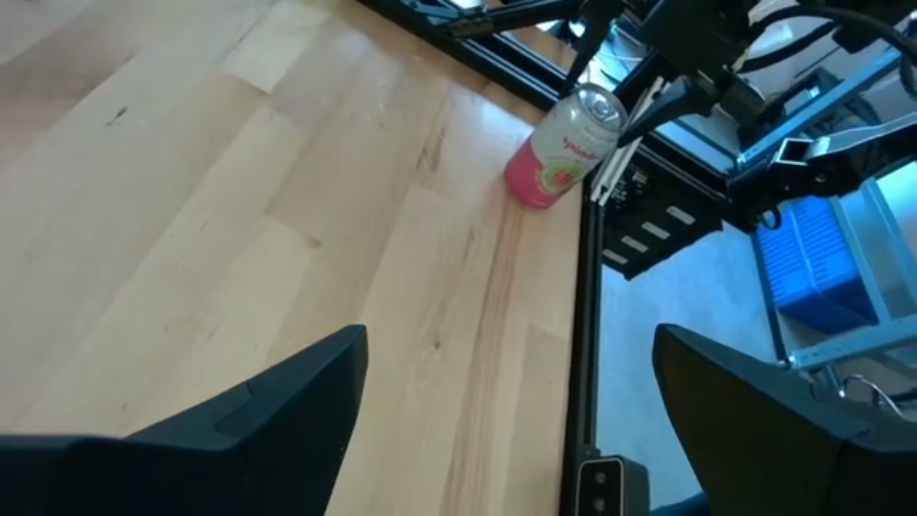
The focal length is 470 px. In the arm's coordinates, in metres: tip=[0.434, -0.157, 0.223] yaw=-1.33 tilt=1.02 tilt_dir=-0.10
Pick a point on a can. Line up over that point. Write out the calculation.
Can: pixel (570, 141)
Spot straight below the gripper: (301, 478)
Gap right in the image ≈ 0.164 m
Gap up in the image ≈ 0.272 m
Image right, in the arm's axes = (cos(yaw), sin(yaw)) = (cos(-1.33), sin(-1.33)) = (0.238, -0.971)
Image up, in the arm's axes = (-sin(yaw), cos(yaw)) = (0.971, 0.238)
Move = gap right × image right + gap up × image up = 0.164 × (0.238, -0.971) + 0.272 × (0.971, 0.238) = (0.303, -0.095) m
Goal = tip + move = (0.434, -0.157) + (0.303, -0.095) = (0.737, -0.252) m
Length of the move = √(0.303² + (-0.095)²) = 0.318 m
Lined up before the move (within 0.02 m)? 0.318 ≥ 0.02, so no
